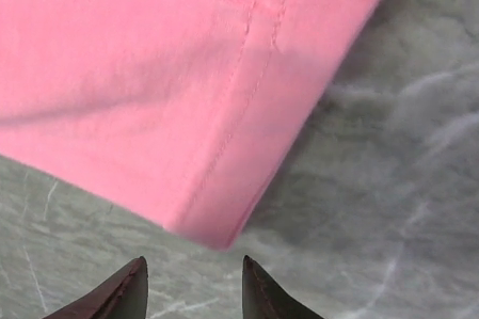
Operator: Where does the pink cloth at column 158, row 85 sit laterally compared with the fingertips? In cm, please. Reply in plain English.
Robot: Looks like 0.8 cm left.
